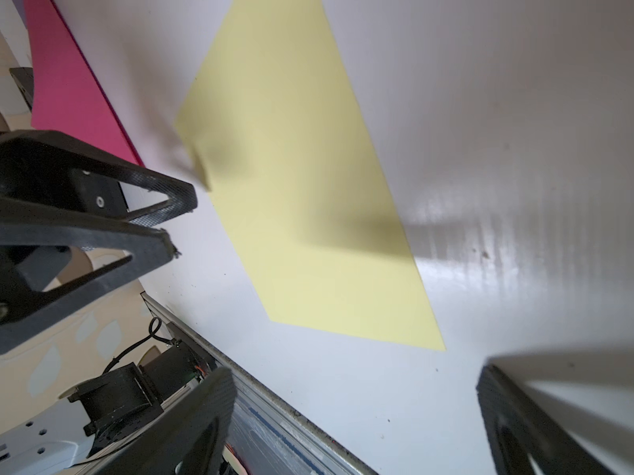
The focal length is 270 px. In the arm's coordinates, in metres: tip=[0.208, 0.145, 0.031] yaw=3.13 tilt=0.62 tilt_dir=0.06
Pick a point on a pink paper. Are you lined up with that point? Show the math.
Pink paper: at (71, 106)
Where the gripper would land, going straight down: (391, 332)
Error right in the picture ≈ -0.329 m
Error up in the picture ≈ 0.067 m
Picture right, in the arm's axes = (cos(yaw), sin(yaw)) = (cos(3.13), sin(3.13)) = (-1.000, 0.012)
Picture up, in the arm's axes = (-sin(yaw), cos(yaw)) = (-0.012, -1.000)
Move = error right × picture right + error up × picture up = -0.329 × (-1.000, 0.012) + 0.067 × (-0.012, -1.000) = (0.328, -0.071) m
Target = tip + move = (0.208, 0.145) + (0.328, -0.071) = (0.536, 0.074) m
Length of the move = √(0.328² + (-0.071)²) = 0.336 m
Lined up (within 0.02 m)? 0.336 ≥ 0.02, so no
